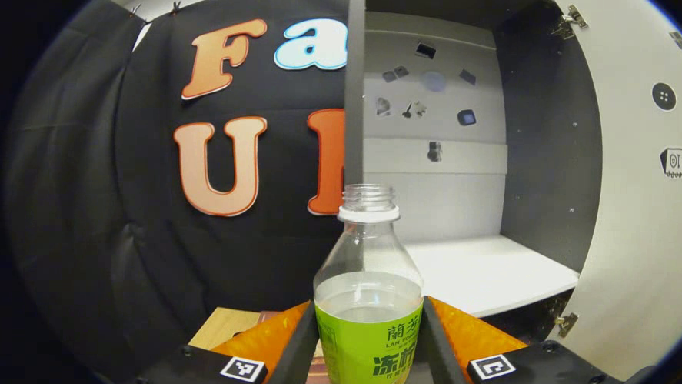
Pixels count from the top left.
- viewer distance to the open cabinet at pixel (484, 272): 0.317 m
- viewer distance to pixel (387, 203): 0.120 m
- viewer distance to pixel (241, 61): 0.633 m
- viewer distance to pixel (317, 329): 0.126 m
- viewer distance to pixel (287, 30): 0.618 m
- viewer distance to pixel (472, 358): 0.066 m
